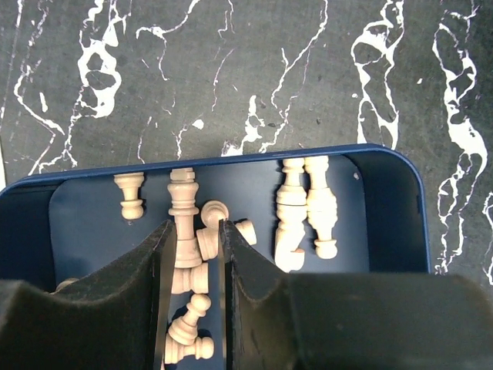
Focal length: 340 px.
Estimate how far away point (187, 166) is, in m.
0.14
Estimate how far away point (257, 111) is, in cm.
19.3
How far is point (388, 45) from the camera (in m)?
0.19
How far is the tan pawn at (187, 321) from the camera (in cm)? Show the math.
True size ≈ 2.9 cm
Edge pixels: (178, 342), (201, 294)
Size in the image = √((201 - 178)² + (342 - 294)²) = 53 px
Distance from the camera = focal length · true size / size in the image = 340 · 2.9 / 53 = 18.6 cm
